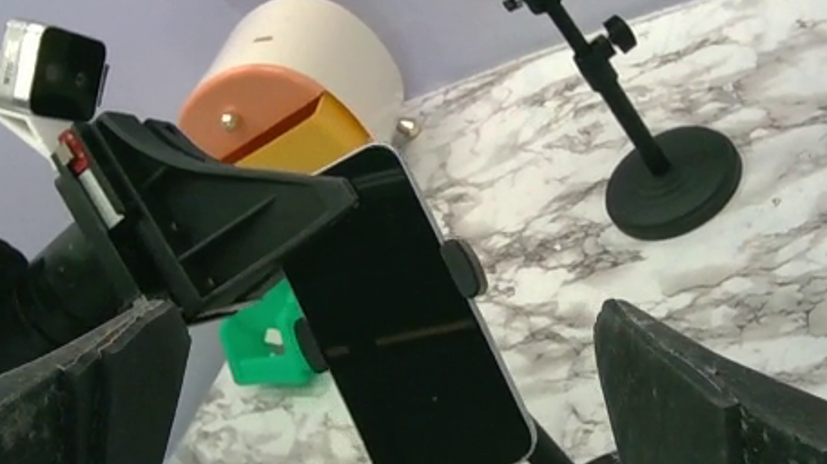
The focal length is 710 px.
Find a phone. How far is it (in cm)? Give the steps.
Pixel: (410, 354)
Endpoints: (324, 362), (460, 295)
Size in pixels = √((460 − 324)² + (362 − 295)²) = 152 px
Real size ≈ 6.6 cm
Distance = focal length × real size ÷ size in pixels = 710 × 6.6 ÷ 152 = 30.8 cm
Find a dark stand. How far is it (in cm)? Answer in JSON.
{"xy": [681, 176], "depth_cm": 56.6}
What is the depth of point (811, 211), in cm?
49.2
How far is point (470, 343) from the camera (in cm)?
29.3
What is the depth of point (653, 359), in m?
0.113
